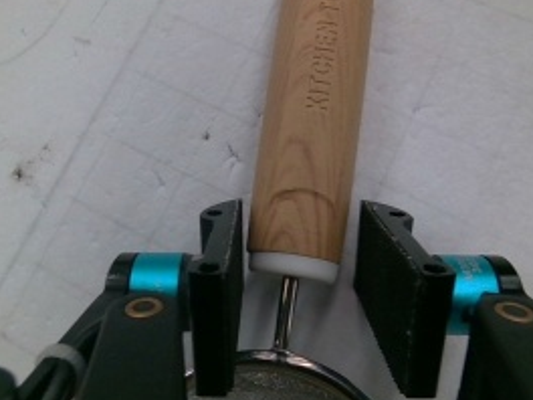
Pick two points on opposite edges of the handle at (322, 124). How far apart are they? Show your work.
Real size ≈ 2.0 cm
Endpoints: (264, 116), (358, 129)
Apparent size = sqrt((358 - 264)^2 + (129 - 116)^2) = 95 px
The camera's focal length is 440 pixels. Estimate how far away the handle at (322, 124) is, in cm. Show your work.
Distance from the camera = focal length * real size / apparent size = 440 * 2.0 / 95 = 9.3 cm
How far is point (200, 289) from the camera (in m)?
0.067
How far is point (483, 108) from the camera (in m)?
0.115
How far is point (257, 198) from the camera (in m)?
0.088
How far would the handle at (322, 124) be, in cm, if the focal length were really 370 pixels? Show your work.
Distance from the camera = focal length * real size / apparent size = 370 * 2.0 / 95 = 7.8 cm
